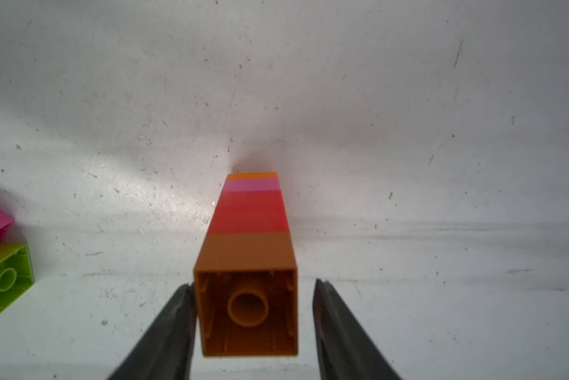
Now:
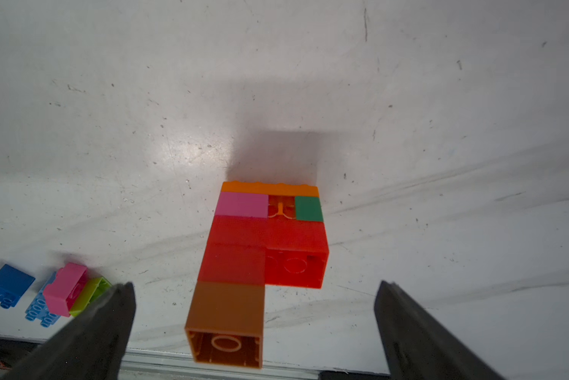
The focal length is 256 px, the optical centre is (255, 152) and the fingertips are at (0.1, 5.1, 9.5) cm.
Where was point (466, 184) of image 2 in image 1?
[490, 243]
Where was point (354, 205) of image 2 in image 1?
[386, 235]
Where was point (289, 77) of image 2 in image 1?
[382, 71]
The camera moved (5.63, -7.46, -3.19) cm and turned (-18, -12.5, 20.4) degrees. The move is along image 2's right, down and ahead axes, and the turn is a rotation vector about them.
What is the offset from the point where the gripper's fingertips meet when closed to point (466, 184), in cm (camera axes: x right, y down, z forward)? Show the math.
In image 1: (490, 243)
Lens distortion: small
Corrected for the turn = (490, 243) rotated by (18, 12.5, -20.4) degrees = (625, 53)
Parallax in x = 625 − 466 = 159 px
Pixels from centre = 625 − 255 = 370 px
Depth = (focal length × move right − pixels from centre × move ahead) / parallax = (256 × 5.63 − 370 × (-3.19)) / 159 = (1441.28 − (-1180.3)) / 159 = 2621.58 / 159 = 16.5 cm
Right of the camera ≈ 13.7 cm
Down from the camera ≈ 1.9 cm
From the fingertips = (right, down, depth) − fingertips = (13.7, 1.9, 16.5) − (0.1, 5.1, 9.5) = (13.6, -3.2, 7.0) cm
Is that point where the fingertips would close? no
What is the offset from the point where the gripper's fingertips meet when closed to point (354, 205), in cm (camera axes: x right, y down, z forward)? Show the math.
In image 1: (386, 235)
Lens distortion: small
Corrected for the turn = (386, 235) rotated by (18, 12.5, -20.4) degrees = (471, 92)
Parallax in x = 471 − 354 = 117 px
Pixels from centre = 471 − 255 = 216 px
Depth = (focal length × move right − pixels from centre × move ahead) / parallax = (256 × 5.63 − 216 × (-3.19)) / 117 = (1441.28 − (-689.04)) / 117 = 2130.32 / 117 = 18.2 cm
Right of the camera ≈ 7.1 cm
Down from the camera ≈ 3.5 cm
From the fingertips = (right, down, depth) − fingertips = (7.1, 3.5, 18.2) − (0.1, 5.1, 9.5) = (7.0, -1.6, 8.7) cm
Is that point where the fingertips would close? no
